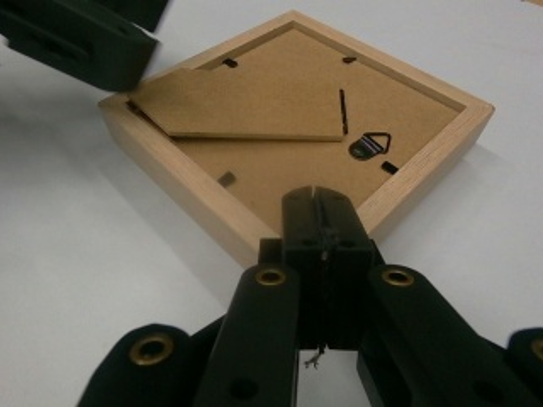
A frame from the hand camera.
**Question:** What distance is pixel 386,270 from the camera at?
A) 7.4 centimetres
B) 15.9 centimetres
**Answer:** A

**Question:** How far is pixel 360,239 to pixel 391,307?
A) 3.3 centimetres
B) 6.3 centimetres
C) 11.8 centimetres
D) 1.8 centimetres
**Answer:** D

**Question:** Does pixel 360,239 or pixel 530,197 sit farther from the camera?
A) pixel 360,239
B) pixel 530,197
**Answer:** B

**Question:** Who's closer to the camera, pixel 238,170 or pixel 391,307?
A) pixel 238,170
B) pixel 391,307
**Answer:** B

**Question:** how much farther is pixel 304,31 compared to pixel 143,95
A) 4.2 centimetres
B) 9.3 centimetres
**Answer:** A

